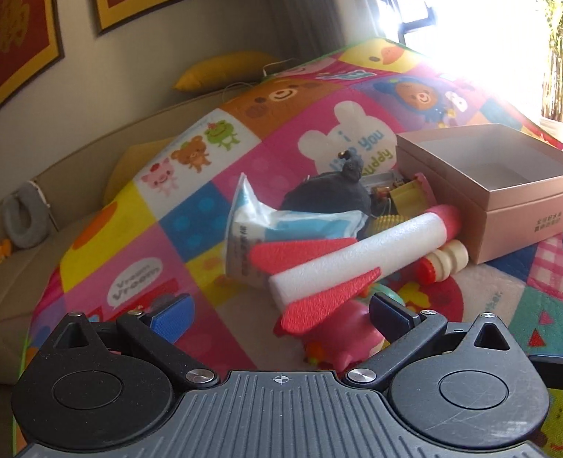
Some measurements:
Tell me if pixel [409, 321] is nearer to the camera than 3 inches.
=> No.
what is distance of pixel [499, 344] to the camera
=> 2.6 inches.
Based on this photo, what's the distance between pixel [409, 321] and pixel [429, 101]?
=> 18.0 inches.
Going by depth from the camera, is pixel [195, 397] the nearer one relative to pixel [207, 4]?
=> Yes.
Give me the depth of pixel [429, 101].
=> 15.8 inches.
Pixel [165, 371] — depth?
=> 2.4 inches.
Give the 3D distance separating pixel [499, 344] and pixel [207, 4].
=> 55.2 inches.
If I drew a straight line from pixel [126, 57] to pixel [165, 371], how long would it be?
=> 53.9 inches.
